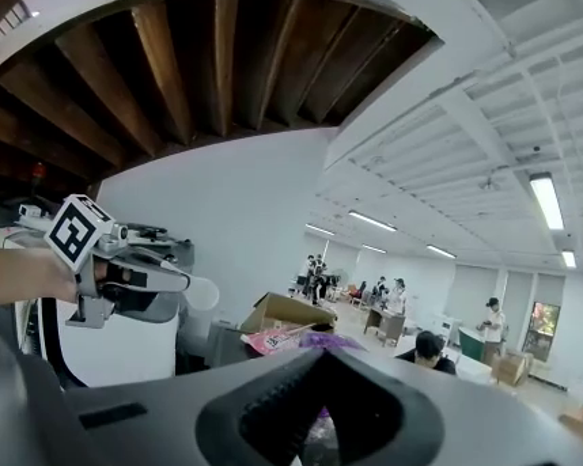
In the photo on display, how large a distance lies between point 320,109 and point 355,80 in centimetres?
36.5

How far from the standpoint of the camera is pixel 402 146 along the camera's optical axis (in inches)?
74.85

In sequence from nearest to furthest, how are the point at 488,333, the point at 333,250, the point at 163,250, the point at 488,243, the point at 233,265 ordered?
the point at 163,250 < the point at 233,265 < the point at 488,333 < the point at 488,243 < the point at 333,250

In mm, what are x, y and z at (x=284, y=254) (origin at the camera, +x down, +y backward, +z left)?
(194, -1834, 63)

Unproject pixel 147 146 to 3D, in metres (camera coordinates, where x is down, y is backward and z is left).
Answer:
(-0.611, -1.282, 1.023)

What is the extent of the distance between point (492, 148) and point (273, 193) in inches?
73.19

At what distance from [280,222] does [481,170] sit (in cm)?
223.3

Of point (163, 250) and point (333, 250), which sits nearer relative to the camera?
point (163, 250)

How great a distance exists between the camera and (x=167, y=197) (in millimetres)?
1532

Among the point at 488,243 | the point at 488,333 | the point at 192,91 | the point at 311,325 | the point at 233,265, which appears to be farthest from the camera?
the point at 488,243

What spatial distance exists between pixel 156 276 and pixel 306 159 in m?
1.812

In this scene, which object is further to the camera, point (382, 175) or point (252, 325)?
point (382, 175)

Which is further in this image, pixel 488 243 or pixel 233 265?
pixel 488 243

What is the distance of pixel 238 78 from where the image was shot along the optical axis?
1061 millimetres

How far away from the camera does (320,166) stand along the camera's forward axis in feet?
6.328

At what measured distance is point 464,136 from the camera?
1.359m

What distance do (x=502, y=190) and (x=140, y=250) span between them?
10.330ft

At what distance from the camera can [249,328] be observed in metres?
1.246

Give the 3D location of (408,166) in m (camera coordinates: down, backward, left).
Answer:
(-0.853, -2.224, -1.419)

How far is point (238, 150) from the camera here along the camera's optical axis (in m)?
1.666

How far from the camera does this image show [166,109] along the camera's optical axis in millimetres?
1021

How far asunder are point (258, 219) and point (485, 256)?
537.3 cm

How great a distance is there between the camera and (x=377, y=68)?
112.5cm
